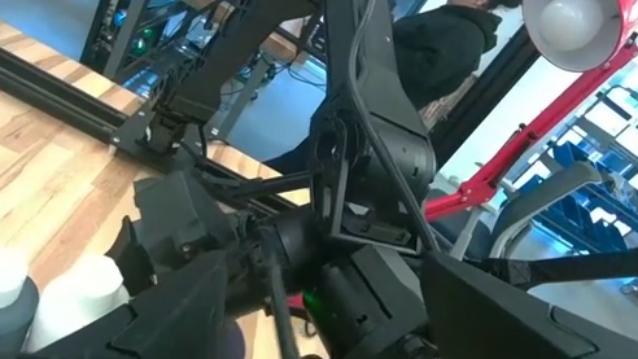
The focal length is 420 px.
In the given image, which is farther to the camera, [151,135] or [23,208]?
[151,135]

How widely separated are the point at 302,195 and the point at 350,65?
55.5 cm

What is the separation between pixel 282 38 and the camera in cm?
184.5

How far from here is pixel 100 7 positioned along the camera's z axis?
2305 mm

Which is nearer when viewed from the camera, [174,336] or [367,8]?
[174,336]

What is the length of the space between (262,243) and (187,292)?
0.178 metres

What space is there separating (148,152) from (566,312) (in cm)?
62.6

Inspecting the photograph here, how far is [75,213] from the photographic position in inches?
19.08

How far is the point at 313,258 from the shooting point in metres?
0.257

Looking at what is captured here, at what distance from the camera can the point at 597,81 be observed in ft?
1.712

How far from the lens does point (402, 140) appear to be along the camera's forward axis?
0.256m

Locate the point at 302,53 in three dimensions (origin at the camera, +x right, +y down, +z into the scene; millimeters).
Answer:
(-78, -577, 1942)

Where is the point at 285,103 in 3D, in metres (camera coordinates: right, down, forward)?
(-0.286, -0.647, 3.573)

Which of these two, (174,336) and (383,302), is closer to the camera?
(174,336)

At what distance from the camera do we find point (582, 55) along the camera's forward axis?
45.5 cm

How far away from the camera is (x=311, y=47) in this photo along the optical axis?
1.982 m

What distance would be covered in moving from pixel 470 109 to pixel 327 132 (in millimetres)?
410

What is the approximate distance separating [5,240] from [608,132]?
5.426m

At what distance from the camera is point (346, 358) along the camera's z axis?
210mm

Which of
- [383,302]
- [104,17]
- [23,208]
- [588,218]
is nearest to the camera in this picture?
[383,302]

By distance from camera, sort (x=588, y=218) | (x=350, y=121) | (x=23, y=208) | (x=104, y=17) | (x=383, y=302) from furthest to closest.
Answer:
(x=588, y=218)
(x=104, y=17)
(x=23, y=208)
(x=350, y=121)
(x=383, y=302)

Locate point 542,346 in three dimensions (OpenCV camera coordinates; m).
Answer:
(0.034, 0.026, 0.066)

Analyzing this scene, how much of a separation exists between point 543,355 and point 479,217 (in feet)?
7.091
